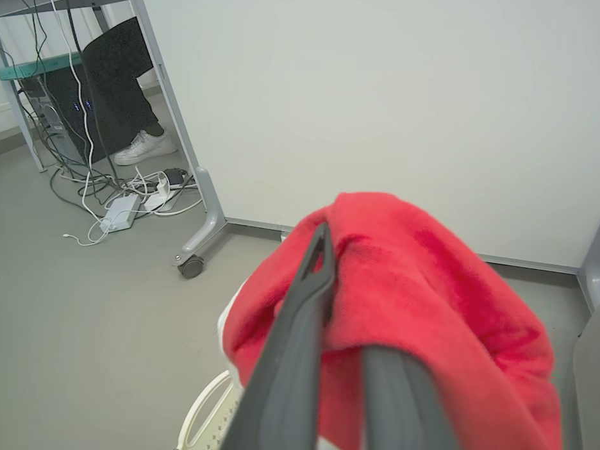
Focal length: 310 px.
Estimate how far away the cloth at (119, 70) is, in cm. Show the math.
Real size ≈ 47.5 cm
Opposite edges: (109, 29), (135, 134)
Size in the image = √((135 - 109)² + (134 - 29)²) = 108 px
Distance from the camera = focal length · real size / size in the image = 310 · 47.5 / 108 = 136.3 cm
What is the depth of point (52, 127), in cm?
142.8
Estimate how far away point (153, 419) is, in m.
0.55
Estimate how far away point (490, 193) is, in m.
0.63
